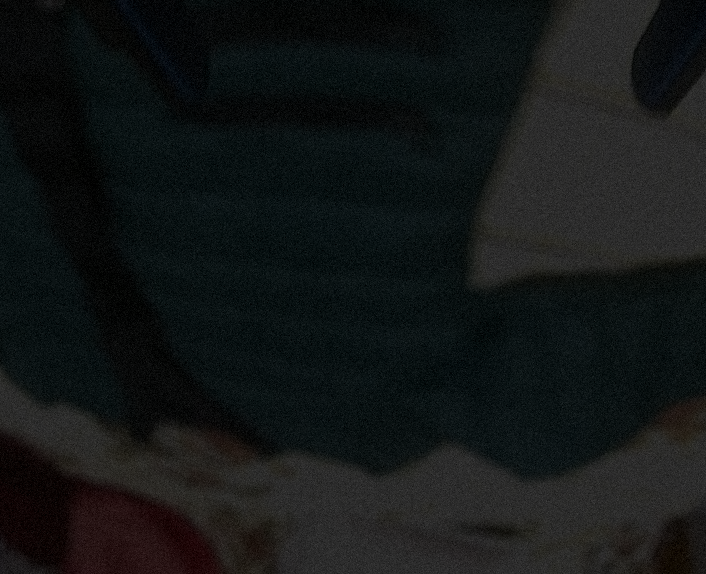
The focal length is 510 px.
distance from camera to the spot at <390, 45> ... 178 mm
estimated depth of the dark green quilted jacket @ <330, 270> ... 275 mm
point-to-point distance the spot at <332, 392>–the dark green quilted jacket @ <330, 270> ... 129 mm
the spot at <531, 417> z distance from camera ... 319 mm
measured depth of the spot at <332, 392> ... 371 mm
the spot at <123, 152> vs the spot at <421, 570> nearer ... the spot at <123, 152>
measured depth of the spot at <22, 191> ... 260 mm
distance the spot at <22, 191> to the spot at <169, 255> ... 106 mm
